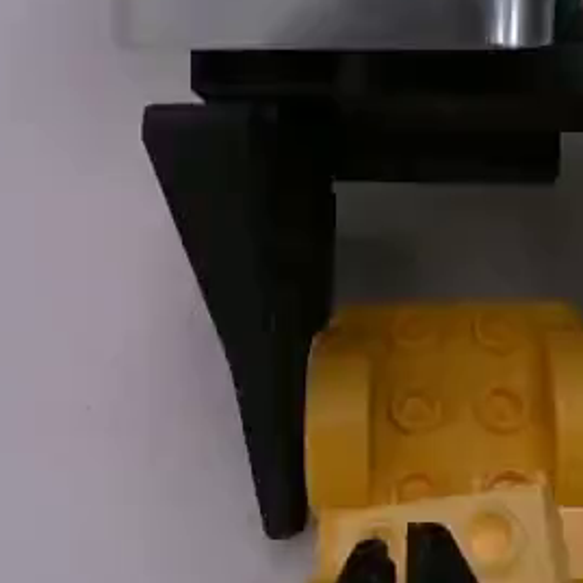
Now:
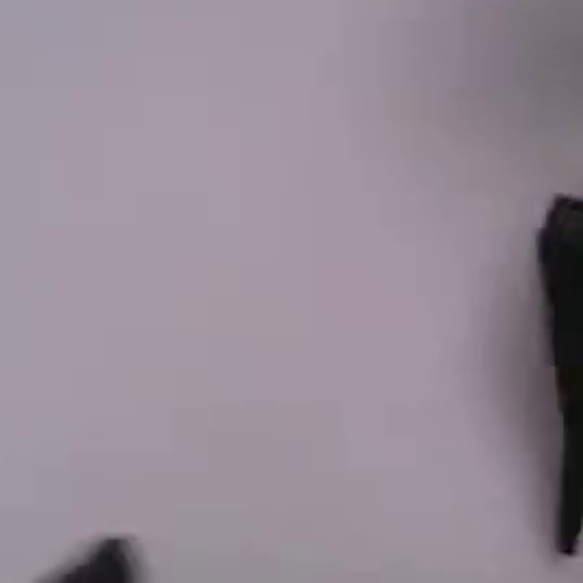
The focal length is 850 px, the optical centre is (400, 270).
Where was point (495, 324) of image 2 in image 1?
[162, 296]
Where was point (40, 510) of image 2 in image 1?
out of view
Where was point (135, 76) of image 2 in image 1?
out of view
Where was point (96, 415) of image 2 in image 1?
out of view
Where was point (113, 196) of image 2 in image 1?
out of view
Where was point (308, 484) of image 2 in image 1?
out of view
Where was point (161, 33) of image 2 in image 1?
out of view
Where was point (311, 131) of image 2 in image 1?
out of view
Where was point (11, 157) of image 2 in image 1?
out of view
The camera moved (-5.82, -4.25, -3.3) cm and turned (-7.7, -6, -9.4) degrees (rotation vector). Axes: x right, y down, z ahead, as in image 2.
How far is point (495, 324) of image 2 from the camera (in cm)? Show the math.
Same point in image 1: (162, 296)
Lens distortion: small
With the camera's turn undone = (162, 296) rotated by (7.7, 6, 9.4) degrees = (262, 151)
Disparity in x = 262 - 495 = -233 px
Pixels from centre = 262 - 400 = -138 px
Depth = (focal length * move right - pixels from centre * move ahead) / disparity = (850 * (-5.82) - (-138) * (-3.3)) / (-233) = (-4947 - 455.4) / (-233) = -5402.4 / (-233) = 23.2 cm
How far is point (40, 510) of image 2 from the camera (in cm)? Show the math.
Same point in image 1: out of view, so can't triangulate
Estimated depth: about 21.7 cm
